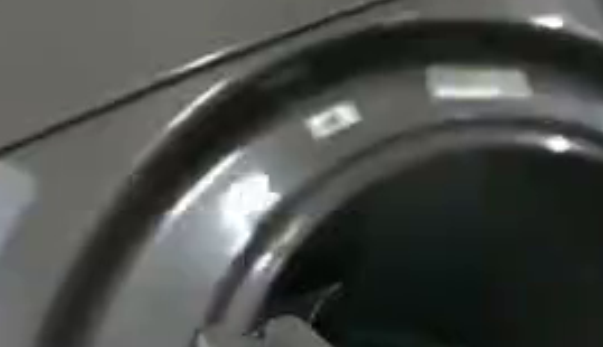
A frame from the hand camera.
ok so the point at x=54, y=30 and the point at x=61, y=303, which one is further away from the camera in this shot point at x=54, y=30
How far into the scene is the point at x=382, y=95, counting from the camera? Answer in cm. A rough figure will do. Number only. 50
How far is the point at x=249, y=173 from where the picture was taken? Answer in cm. A rough figure will do. Number only. 46
